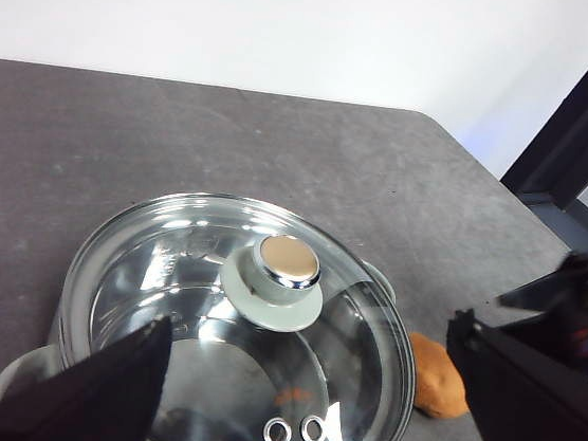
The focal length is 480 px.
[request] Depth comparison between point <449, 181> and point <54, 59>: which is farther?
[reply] point <449, 181>
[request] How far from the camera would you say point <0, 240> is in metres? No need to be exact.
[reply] about 0.46m
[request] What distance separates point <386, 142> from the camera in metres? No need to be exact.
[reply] about 0.95m
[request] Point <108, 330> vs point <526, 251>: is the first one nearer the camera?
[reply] yes
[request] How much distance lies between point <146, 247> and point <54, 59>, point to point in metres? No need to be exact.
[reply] about 0.46m
